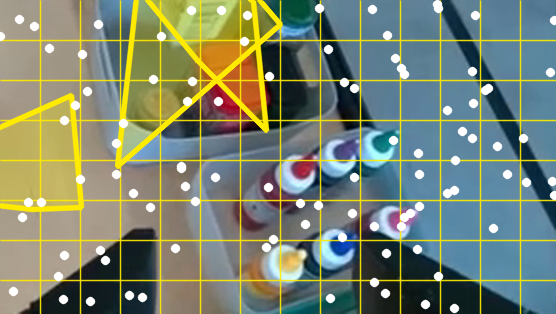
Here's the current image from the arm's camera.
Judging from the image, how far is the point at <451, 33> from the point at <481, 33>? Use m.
0.13 m.
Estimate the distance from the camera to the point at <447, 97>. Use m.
1.96 m.
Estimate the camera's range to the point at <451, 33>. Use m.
2.09 m.
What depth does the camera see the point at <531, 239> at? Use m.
1.87 m.
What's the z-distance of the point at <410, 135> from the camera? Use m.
1.84 m.
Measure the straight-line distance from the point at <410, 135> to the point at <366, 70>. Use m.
0.23 m.
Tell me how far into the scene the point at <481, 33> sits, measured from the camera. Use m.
2.16 m.
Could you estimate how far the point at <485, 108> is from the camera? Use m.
2.01 m.
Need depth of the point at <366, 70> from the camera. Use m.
1.87 m.
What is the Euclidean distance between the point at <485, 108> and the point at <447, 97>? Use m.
0.14 m.
